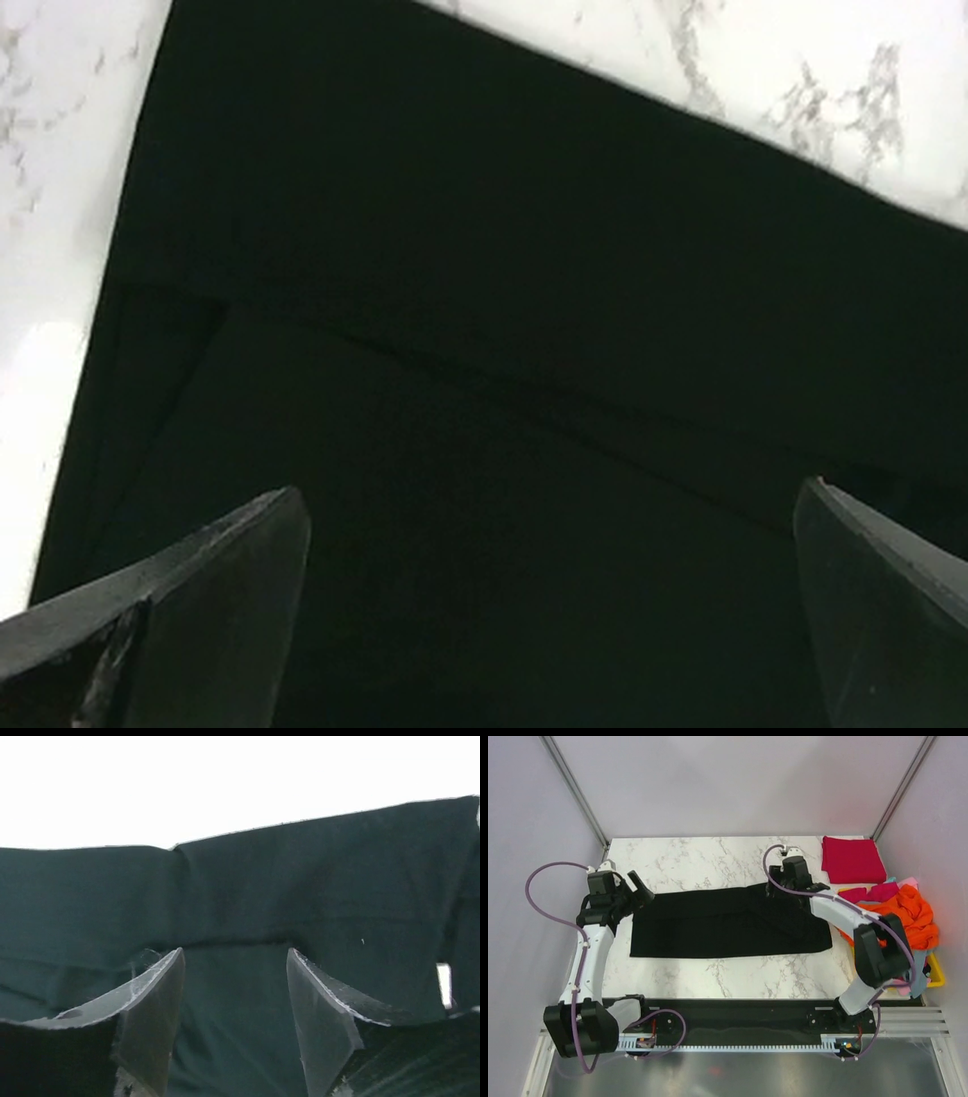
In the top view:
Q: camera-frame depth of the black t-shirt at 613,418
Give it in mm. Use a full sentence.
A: In this image, the depth of the black t-shirt at 613,418 is roughly 343 millimeters.
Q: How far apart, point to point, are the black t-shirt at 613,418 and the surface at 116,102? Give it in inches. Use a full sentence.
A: The distance separating the black t-shirt at 613,418 and the surface at 116,102 is roughly 7.9 inches.
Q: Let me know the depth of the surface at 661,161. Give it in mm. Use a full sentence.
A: Looking through the camera, the surface at 661,161 is about 346 millimeters away.
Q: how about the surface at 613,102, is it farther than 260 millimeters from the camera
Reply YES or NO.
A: YES
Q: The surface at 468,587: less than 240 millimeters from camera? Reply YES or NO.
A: NO
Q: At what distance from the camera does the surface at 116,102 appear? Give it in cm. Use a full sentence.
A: The surface at 116,102 appears at a camera distance of 29.0 centimeters.
